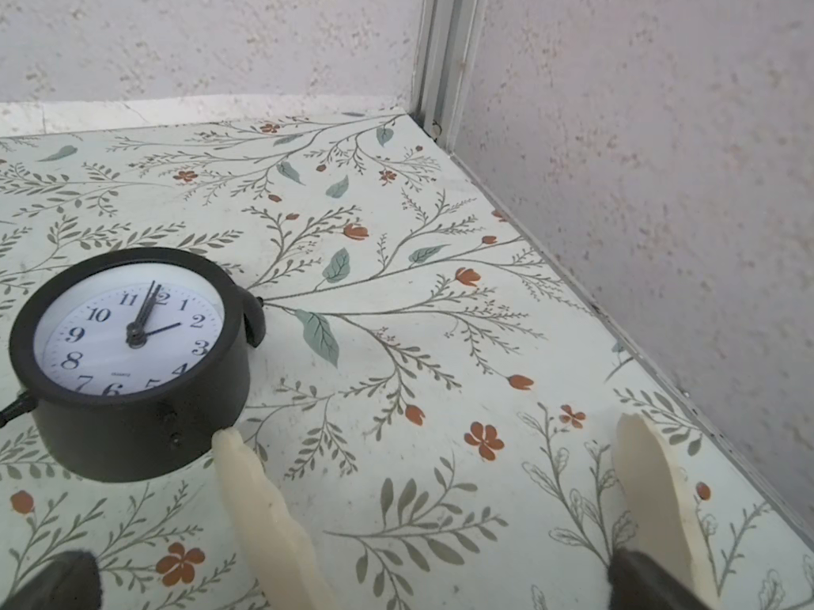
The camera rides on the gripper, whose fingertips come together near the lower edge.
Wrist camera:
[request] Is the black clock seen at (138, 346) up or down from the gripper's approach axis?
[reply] Down.
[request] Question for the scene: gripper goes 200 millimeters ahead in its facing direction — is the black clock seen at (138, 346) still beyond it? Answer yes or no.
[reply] No.
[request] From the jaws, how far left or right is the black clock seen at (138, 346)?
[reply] 86 millimeters to the left.
